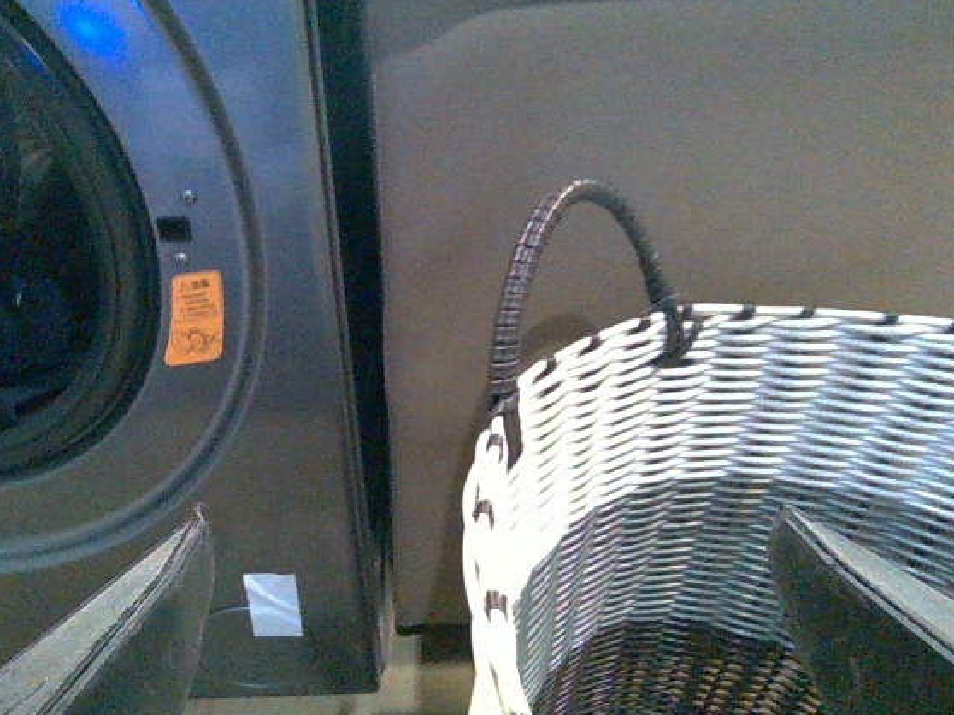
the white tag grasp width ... 4.2 cm
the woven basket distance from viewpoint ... 41.5 cm
